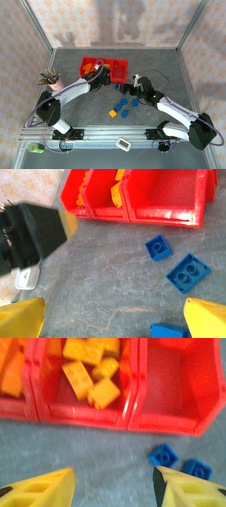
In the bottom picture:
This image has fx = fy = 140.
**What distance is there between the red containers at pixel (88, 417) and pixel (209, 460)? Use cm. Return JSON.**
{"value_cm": 22.4}

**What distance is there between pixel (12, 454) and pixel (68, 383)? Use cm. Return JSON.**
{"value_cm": 13.8}

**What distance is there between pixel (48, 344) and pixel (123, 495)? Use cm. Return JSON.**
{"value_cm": 23.0}

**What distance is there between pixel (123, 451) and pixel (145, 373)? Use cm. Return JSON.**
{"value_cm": 12.3}

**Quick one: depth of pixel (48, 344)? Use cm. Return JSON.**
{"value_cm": 16.3}

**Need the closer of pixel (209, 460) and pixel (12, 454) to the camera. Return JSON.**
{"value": "pixel (12, 454)"}

